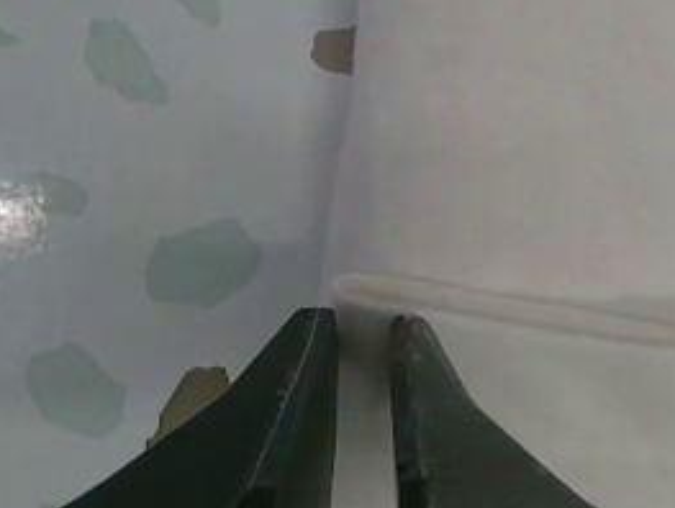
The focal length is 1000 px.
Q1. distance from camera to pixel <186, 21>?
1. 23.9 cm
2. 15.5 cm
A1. 2

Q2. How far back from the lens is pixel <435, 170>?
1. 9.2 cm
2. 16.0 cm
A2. 2

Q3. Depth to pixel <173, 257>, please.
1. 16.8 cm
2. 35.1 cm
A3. 1

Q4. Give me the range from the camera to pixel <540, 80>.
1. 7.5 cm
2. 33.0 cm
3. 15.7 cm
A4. 3

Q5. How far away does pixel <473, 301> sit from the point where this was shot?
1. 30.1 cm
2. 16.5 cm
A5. 2

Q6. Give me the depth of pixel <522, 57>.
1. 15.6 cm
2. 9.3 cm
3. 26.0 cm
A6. 1

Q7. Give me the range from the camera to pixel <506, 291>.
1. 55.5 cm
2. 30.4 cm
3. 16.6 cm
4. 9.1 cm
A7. 3

